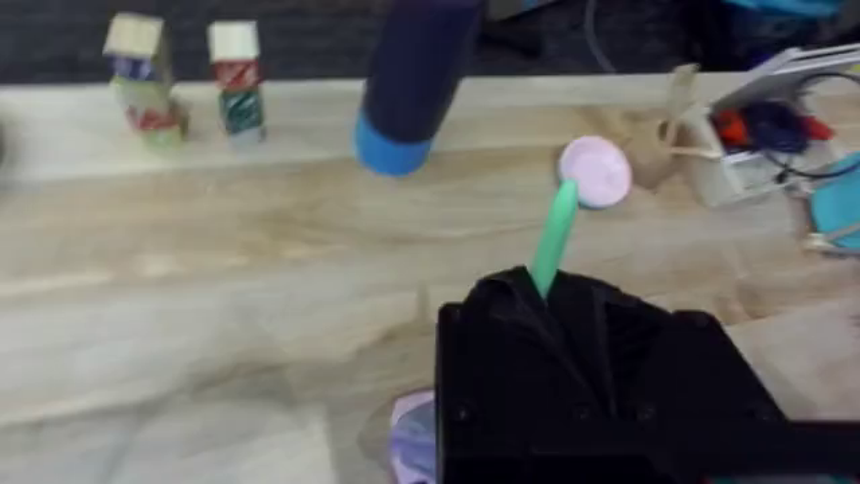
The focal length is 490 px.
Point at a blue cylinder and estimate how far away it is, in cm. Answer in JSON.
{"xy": [425, 46], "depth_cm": 32.9}
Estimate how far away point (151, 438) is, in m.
0.354
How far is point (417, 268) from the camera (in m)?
0.449
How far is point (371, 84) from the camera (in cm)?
38.9
